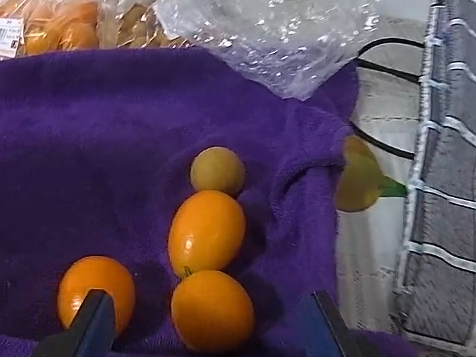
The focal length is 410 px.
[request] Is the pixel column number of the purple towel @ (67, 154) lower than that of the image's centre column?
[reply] yes
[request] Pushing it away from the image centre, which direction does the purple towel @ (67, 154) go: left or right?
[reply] left
